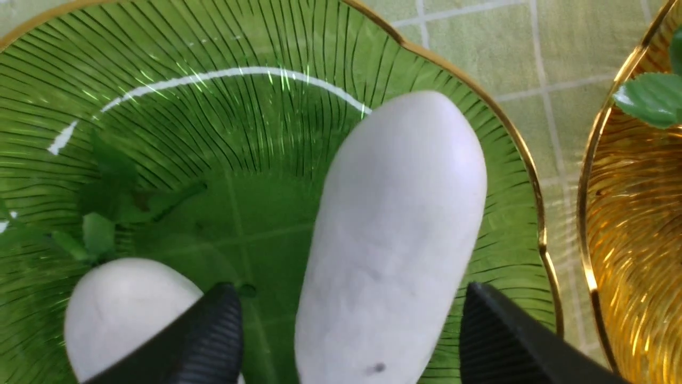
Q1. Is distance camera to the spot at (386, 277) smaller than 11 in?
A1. Yes.

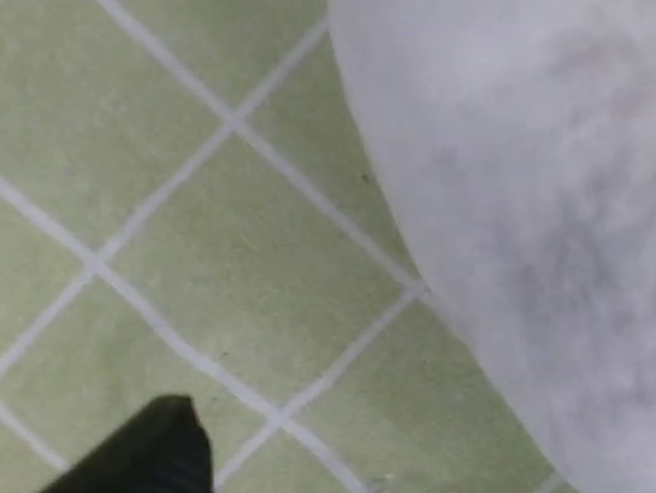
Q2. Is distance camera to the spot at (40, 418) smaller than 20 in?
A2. Yes.

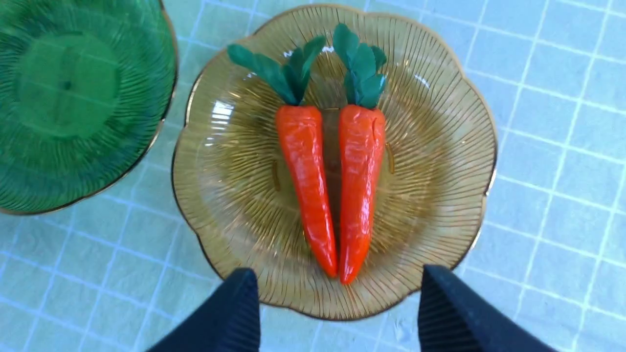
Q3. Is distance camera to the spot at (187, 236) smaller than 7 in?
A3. No.

